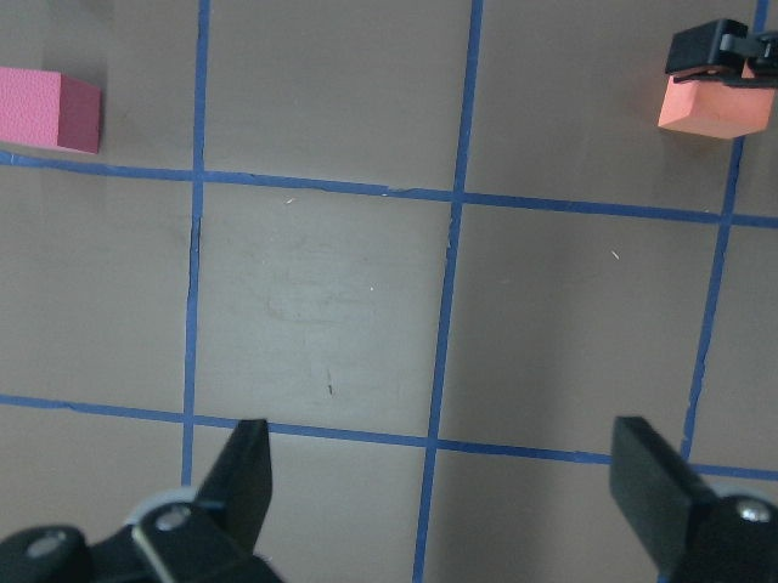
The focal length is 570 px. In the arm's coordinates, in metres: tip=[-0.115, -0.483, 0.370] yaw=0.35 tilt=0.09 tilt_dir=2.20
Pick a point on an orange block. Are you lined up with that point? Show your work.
Orange block: pixel (703, 108)
Spot straight below the gripper: (430, 283)
Gap right in the picture ≈ 0.210 m
Gap up in the picture ≈ 0.141 m
Picture right, in the arm's axes = (cos(yaw), sin(yaw)) = (cos(0.35), sin(0.35)) = (0.939, 0.343)
Picture up, in the arm's axes = (-sin(yaw), cos(yaw)) = (-0.343, 0.939)
Move = gap right × picture right + gap up × picture up = 0.210 × (0.939, 0.343) + 0.141 × (-0.343, 0.939) = (0.149, 0.204) m
New position = tip + move = (-0.115, -0.483) + (0.149, 0.204) = (0.034, -0.279) m
Length of the move = √(0.149² + 0.204²) = 0.253 m
Lined up (within 0.02 m)? 0.253 ≥ 0.02, so no
